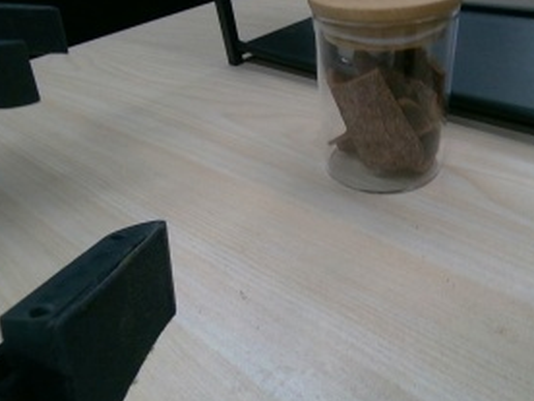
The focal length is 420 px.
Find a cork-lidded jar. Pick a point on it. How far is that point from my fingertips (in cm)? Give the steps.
Where the fingertips would meet: at (353, 234), depth ≈ 11.2 cm
Cork-lidded jar: at (385, 18), depth ≈ 16.0 cm
Ahead = object depth - fingertip depth = 16.0 - 11.2 = 4.8 cm
Right of the fingertips ≈ 1.6 cm
Down from the fingertips ≈ -7.9 cm
Distance = sqrt(ahead^2 + right^2 + down^2) = sqrt(4.8^2 + 1.6^2 + (-7.9)^2) = 9.4 cm
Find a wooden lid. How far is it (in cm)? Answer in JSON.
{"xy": [368, 0], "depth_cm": 16.9}
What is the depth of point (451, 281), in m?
0.165
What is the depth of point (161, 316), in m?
0.084
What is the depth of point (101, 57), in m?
0.425
